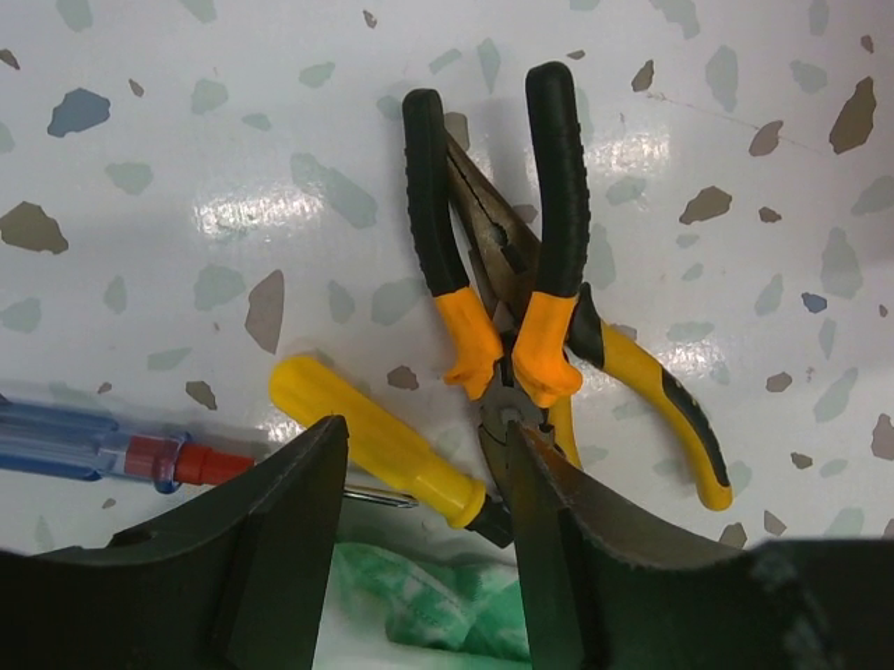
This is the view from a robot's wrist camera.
Is the pliers located at 520,377 right of the gripper or left of it?
Answer: right
how far forward along the gripper's axis is the pliers located at 520,377 relative to the finger tips
Answer: 2.3 centimetres
